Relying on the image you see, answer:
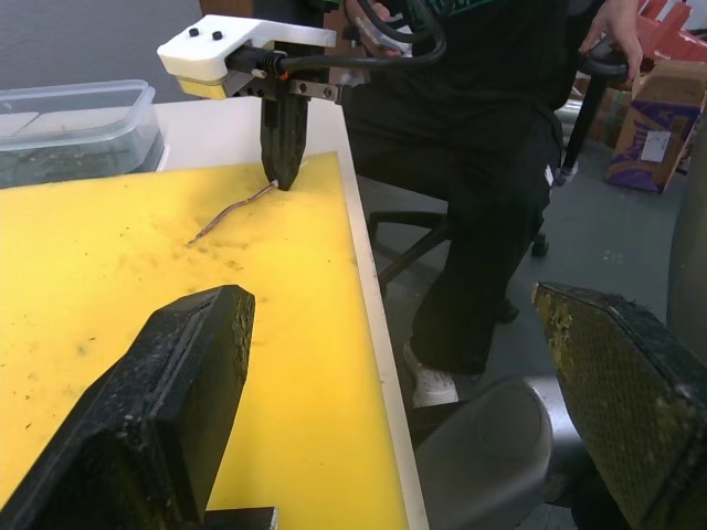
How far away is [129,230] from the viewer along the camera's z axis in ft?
1.003

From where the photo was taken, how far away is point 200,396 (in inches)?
2.52

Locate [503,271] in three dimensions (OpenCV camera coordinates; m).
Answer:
(0.299, 0.017, 0.860)

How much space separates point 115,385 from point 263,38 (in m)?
0.246

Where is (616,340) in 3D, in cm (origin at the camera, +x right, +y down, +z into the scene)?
(4.3, 1.3, 7.0)

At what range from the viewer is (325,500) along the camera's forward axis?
159 millimetres

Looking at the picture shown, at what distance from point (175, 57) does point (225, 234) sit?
0.362 ft

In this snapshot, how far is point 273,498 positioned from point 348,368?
65 mm

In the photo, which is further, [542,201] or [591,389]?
[542,201]

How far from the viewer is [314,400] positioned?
7.59 inches

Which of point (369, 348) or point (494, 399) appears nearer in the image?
point (369, 348)

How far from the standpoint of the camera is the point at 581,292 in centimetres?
8.7

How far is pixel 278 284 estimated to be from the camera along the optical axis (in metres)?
0.255

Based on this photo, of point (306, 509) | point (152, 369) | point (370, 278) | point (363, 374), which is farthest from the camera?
point (370, 278)

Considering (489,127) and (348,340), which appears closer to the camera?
(348,340)

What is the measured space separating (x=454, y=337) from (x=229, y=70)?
753 millimetres

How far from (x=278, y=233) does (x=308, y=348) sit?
0.337 ft

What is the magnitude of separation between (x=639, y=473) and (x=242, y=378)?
0.071 metres

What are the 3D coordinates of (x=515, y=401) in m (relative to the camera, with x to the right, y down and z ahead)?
(0.120, 0.102, 0.316)

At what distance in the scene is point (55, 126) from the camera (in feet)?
1.505

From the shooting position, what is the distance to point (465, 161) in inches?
34.56

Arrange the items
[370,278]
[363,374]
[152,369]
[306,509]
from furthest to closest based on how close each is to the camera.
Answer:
1. [370,278]
2. [363,374]
3. [306,509]
4. [152,369]

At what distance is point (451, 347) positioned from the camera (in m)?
0.911
